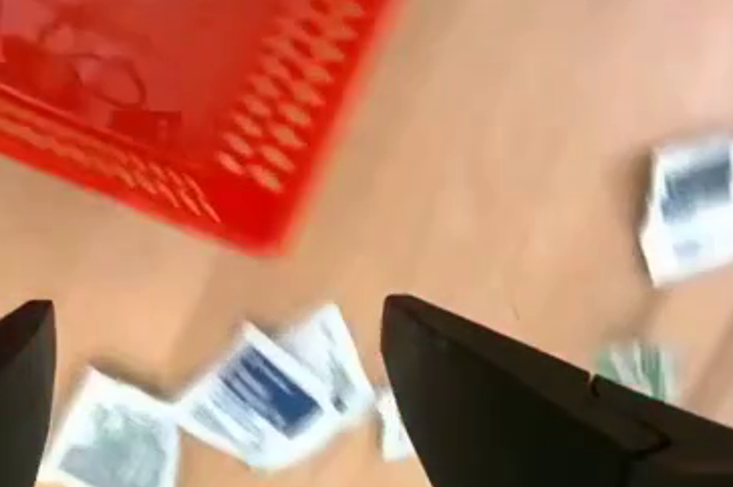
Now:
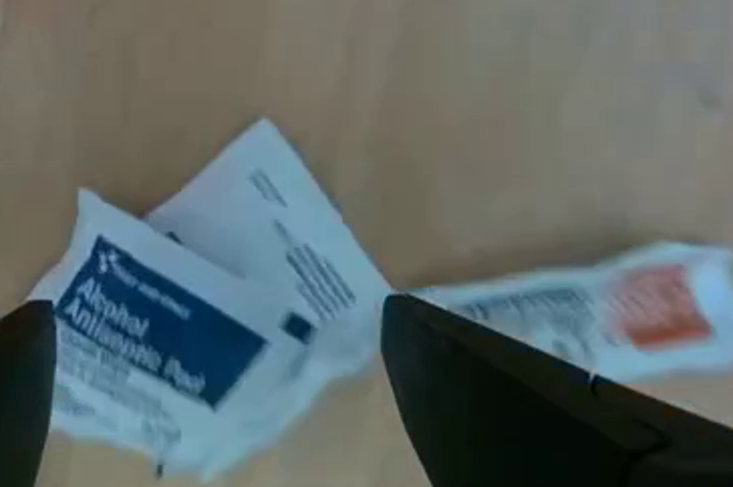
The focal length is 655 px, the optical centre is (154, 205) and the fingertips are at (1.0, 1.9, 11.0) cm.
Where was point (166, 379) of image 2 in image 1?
[269, 420]
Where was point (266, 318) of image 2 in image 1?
[322, 396]
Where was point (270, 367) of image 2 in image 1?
[321, 420]
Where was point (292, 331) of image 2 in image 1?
[334, 403]
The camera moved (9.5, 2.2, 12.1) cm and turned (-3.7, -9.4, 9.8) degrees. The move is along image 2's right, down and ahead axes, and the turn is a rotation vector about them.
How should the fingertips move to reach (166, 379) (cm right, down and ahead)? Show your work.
Same point in image 1: (269, 420)
Lens distortion: small
Without the rotation = (269, 420) rotated by (3.7, 9.4, -9.8) degrees = (414, 351)
Shift in x = 414 - 166 = 248 px
Pixels from centre = 414 - 154 = 260 px
Depth = (focal length × move right - pixels from centre × move ahead) / shift = (655 × 9.5 - 260 × 12.1) / 248 = (6222.5 - 3146) / 248 = 3076.5 / 248 = 12.4 cm
Right of the camera = (x - centre x) × depth / focal length = (166 - 154) × 12.4 / 655 = 0.2 cm
Down from the camera = (y - centre y) × depth / focal length = (379 - 205) × 12.4 / 655 = 3.3 cm
From the fingertips = (right, down, depth) - fingertips = (0.2, 3.3, 12.4) - (1.0, 1.9, 11.0) = (-0.8, 1.4, 1.4) cm
Would closing now pinch that exact spot? maybe
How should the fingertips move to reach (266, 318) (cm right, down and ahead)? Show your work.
Same point in image 1: (322, 396)
Lens distortion: small
Without the rotation = (322, 396) rotated by (3.7, 9.4, -9.8) degrees = (467, 319)
Shift in x = 467 - 266 = 201 px
Pixels from centre = 467 - 154 = 313 px
Depth = (focal length × move right - pixels from centre × move ahead) / shift = (655 × 9.5 - 313 × 12.1) / 201 = (6222.5 - 3787.3) / 201 = 2435.2 / 201 = 12.1 cm
Right of the camera = (x - centre x) × depth / focal length = (266 - 154) × 12.1 / 655 = 2.1 cm
Down from the camera = (y - centre y) × depth / focal length = (318 - 205) × 12.1 / 655 = 2.1 cm
From the fingertips = (right, down, depth) - fingertips = (2.1, 2.1, 12.1) - (1.0, 1.9, 11.0) = (1.1, 0.2, 1.1) cm
Would closing now pinch that exact spot? maybe
